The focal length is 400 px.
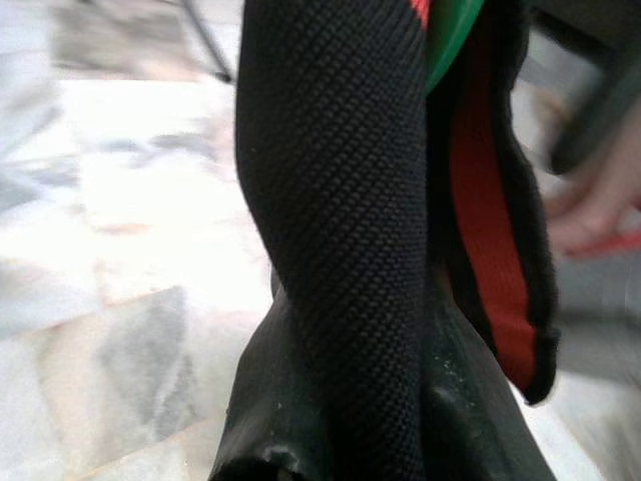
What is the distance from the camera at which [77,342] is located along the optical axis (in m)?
0.68

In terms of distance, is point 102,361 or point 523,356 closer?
point 523,356

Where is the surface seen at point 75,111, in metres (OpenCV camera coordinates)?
(-0.537, -0.282, 0.864)

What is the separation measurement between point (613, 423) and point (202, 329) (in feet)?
2.96

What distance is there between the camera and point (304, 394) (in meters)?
0.06

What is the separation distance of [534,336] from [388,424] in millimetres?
47

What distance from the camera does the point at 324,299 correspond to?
0.05m

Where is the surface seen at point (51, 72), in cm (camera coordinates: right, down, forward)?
(-60.9, -37.9, 89.1)

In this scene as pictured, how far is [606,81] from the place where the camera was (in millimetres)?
848

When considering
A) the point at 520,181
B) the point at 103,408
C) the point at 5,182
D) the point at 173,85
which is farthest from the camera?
the point at 173,85

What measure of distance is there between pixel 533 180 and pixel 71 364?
0.77 meters

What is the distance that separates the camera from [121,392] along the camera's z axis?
0.66 m

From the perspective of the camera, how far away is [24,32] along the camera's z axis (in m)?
0.92

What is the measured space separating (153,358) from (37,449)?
0.657 ft

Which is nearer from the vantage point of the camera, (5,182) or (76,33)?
(5,182)

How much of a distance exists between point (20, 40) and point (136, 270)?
25.10 inches

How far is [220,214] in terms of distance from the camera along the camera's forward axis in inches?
32.66

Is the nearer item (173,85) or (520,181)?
(520,181)

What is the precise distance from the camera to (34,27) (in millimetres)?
932

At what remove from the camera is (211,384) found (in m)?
0.69

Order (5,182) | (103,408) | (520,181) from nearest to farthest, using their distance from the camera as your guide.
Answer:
(520,181) → (103,408) → (5,182)

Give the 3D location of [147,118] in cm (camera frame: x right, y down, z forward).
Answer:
(-38.9, -27.3, 88.7)

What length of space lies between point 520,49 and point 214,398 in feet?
2.38
